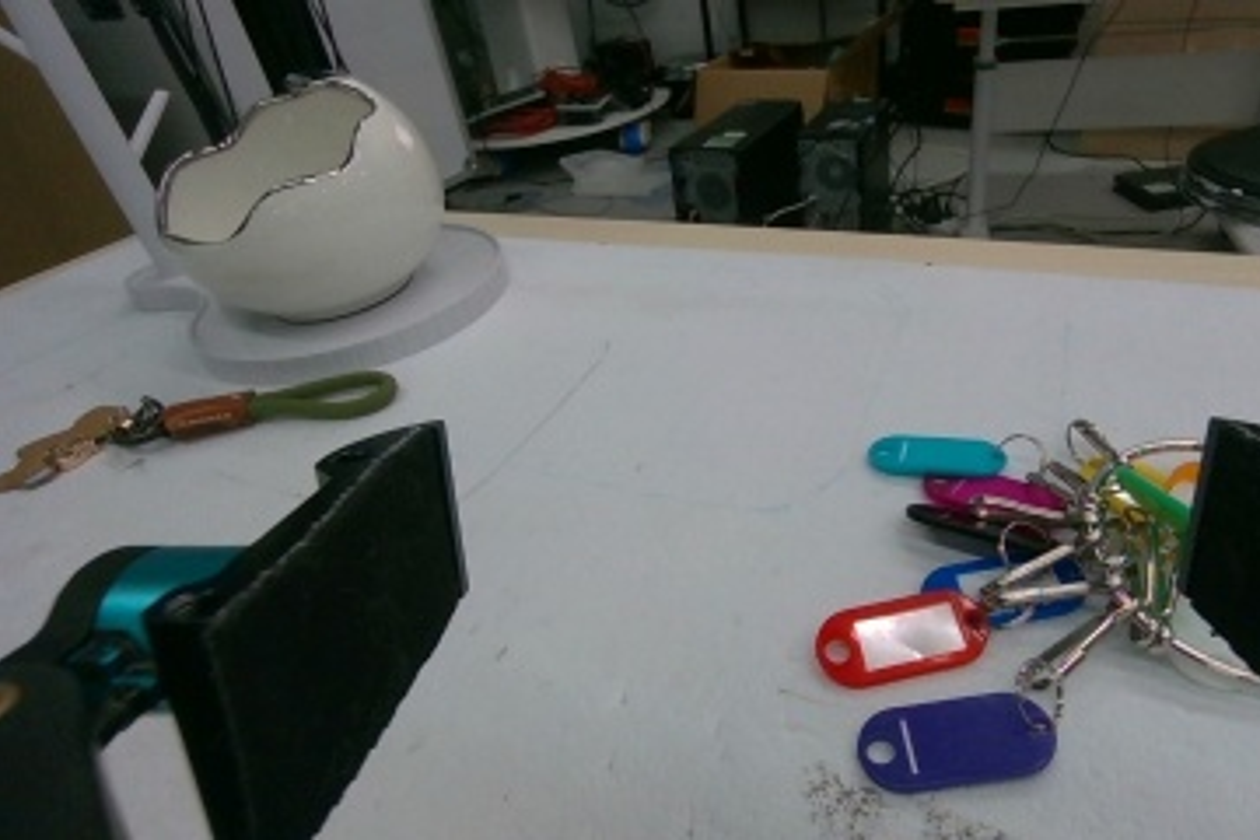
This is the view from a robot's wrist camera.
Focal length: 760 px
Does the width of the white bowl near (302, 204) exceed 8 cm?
Yes.
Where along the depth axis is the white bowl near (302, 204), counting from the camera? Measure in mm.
335 mm.
